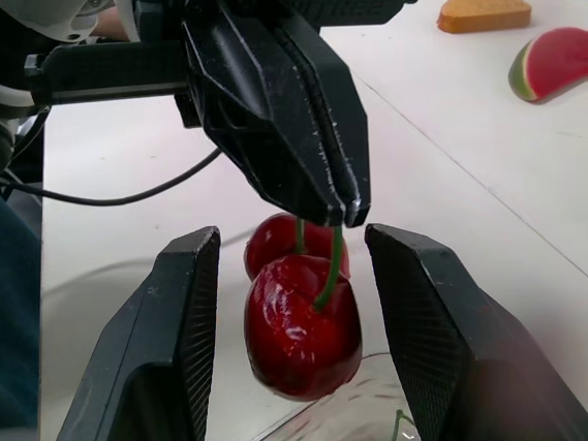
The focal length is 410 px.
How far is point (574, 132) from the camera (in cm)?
38.8
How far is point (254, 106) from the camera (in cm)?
7.1
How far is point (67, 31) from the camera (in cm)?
19.5
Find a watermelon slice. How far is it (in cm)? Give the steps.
Position in the image: (553, 60)
Edge pixels: (538, 37), (565, 90)
Size in the image = sqrt((565 - 538)^2 + (90 - 37)^2) = 59 px
Actual size ≈ 6.6 cm
Depth = focal length * actual size / size in the image = 410 * 6.6 / 59 = 45.9 cm
